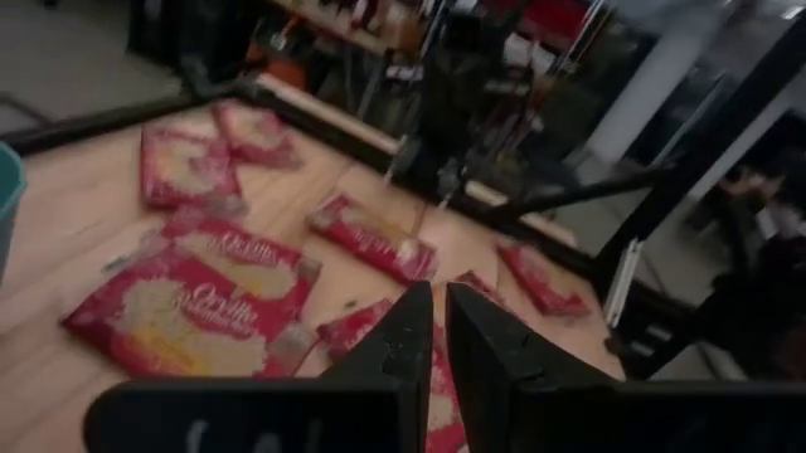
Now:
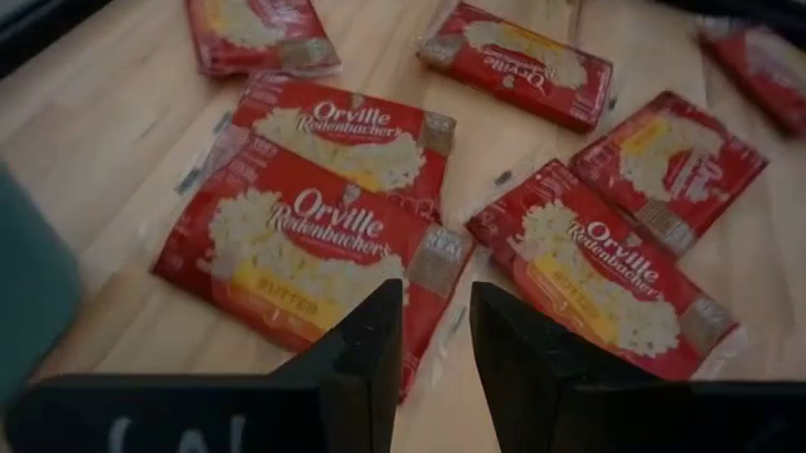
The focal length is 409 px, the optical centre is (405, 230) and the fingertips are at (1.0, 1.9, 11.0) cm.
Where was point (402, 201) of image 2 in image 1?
[274, 305]
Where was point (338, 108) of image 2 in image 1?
[240, 241]
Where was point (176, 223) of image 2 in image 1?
[97, 289]
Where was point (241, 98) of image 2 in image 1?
[168, 221]
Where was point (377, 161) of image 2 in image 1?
[261, 277]
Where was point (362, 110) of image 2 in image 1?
[257, 244]
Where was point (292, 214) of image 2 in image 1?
[190, 298]
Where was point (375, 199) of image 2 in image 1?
[255, 300]
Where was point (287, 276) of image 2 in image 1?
[176, 338]
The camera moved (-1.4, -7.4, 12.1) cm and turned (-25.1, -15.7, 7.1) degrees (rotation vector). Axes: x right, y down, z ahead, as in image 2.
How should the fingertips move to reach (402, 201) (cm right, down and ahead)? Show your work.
In image 1: (274, 305)
Lens distortion: small
Corrected for the turn = (274, 305) rotated by (25.1, 15.7, -7.1) degrees = (390, 131)
Parallax in y = 131 - 201 = -70 px
Pixels from centre = 131 - 230 = -99 px
Depth = (focal length * move down - pixels from centre * move ahead) / parallax = (409 * (-7.4) - (-99) * 12.1) / (-70) = (-3026.6 - (-1197.9)) / (-70) = -1828.7 / (-70) = 26.1 cm
Right of the camera = (x - centre x) * depth / focal length = (402 - 405) * 26.1 / 409 = -0.2 cm
Down from the camera = (y - centre y) * depth / focal length = (201 - 230) * 26.1 / 409 = -1.9 cm
Offset = (right, down, depth) - fingertips = (-0.2, -1.9, 26.1) - (1.0, 1.9, 11.0) = (-1.2, -3.8, 15.1) cm
Would the fingertips close on that exact spot? no
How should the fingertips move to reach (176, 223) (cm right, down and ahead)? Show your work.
In image 1: (97, 289)
Lens distortion: small
Corrected for the turn = (97, 289) rotated by (25.1, 15.7, -7.1) degrees = (241, 137)
Parallax in y = 137 - 223 = -86 px
Pixels from centre = 137 - 230 = -93 px
Depth = (focal length * move down - pixels from centre * move ahead) / parallax = (409 * (-7.4) - (-93) * 12.1) / (-86) = (-3026.6 - (-1125.3)) / (-86) = -1901.3 / (-86) = 22.1 cm
Right of the camera = (x - centre x) * depth / focal length = (176 - 405) * 22.1 / 409 = -12.4 cm
Down from the camera = (y - centre y) * depth / focal length = (223 - 230) * 22.1 / 409 = -0.4 cm
Offset = (right, down, depth) - fingertips = (-12.4, -0.4, 22.1) - (1.0, 1.9, 11.0) = (-13.4, -2.3, 11.1) cm
Would the fingertips close on that exact spot? no
